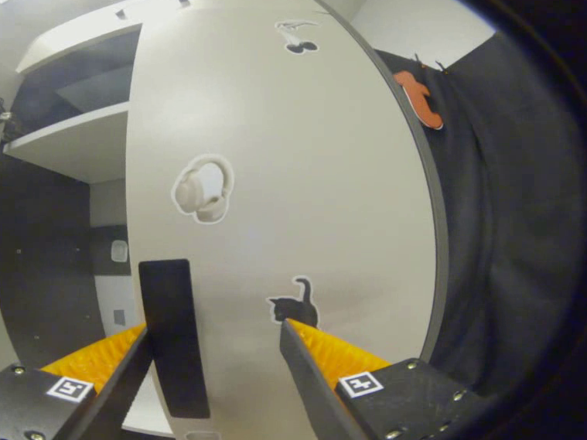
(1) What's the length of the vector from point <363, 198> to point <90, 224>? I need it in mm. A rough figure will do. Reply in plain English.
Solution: Approximately 502 mm.
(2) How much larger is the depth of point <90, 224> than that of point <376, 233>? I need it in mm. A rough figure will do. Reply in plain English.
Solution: Around 187 mm, I think.
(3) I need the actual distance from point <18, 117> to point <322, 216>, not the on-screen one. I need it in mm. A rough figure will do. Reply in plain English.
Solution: They're about 442 mm apart.
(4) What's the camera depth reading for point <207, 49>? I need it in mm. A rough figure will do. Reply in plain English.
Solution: 183 mm, roughly.
